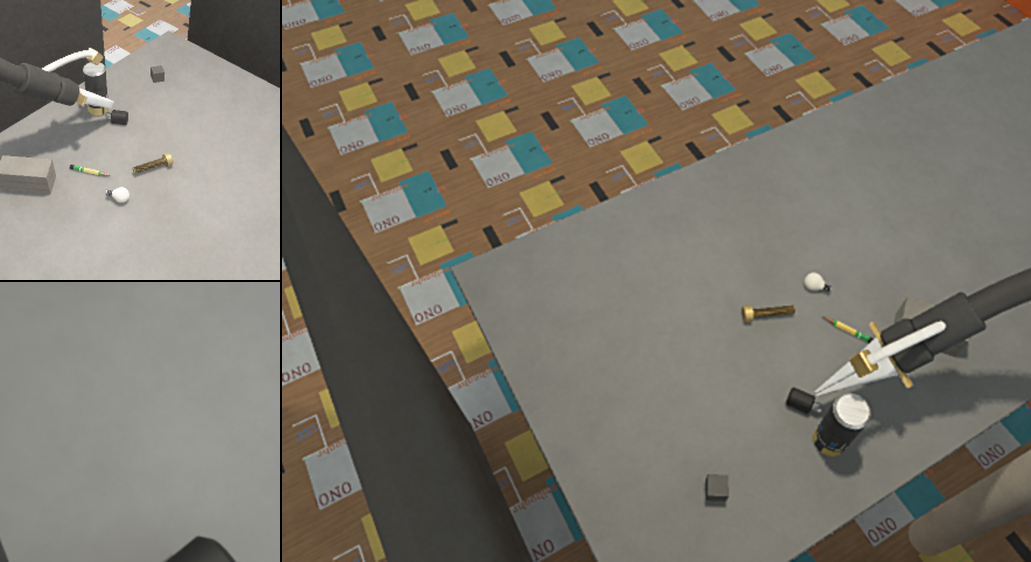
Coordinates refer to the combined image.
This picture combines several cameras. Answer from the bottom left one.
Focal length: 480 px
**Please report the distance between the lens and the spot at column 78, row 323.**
23.5 centimeters

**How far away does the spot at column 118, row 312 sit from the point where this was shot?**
24.2 centimeters

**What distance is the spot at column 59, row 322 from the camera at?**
23.4 centimeters

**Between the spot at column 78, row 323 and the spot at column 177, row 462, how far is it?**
8.5 centimeters

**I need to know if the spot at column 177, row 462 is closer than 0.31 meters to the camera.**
yes

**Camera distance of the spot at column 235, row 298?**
25.8 centimeters

